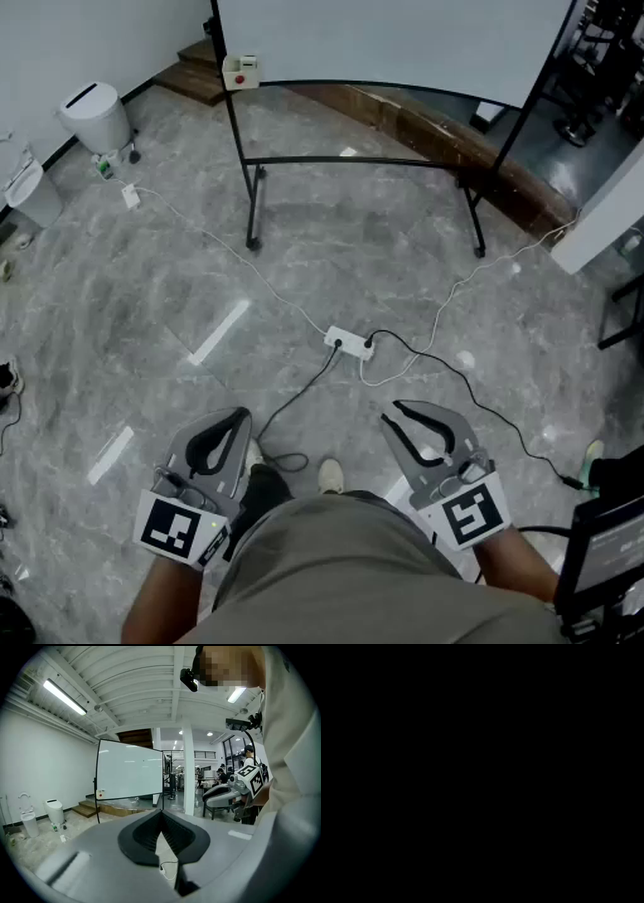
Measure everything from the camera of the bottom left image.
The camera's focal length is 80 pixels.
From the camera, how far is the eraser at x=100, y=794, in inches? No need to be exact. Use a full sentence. From where the picture was taken, the eraser at x=100, y=794 is about 32 inches away.
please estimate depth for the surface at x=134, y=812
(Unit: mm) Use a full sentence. Relative to the camera, the surface at x=134, y=812 sits at a depth of 1855 millimetres.
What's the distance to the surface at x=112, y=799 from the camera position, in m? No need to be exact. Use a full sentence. The camera is separated from the surface at x=112, y=799 by 0.99 metres.
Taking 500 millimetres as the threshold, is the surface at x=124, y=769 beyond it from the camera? yes
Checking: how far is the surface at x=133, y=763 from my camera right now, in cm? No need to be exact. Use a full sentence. The surface at x=133, y=763 has a depth from the camera of 122 centimetres.
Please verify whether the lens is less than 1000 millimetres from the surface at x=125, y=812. no
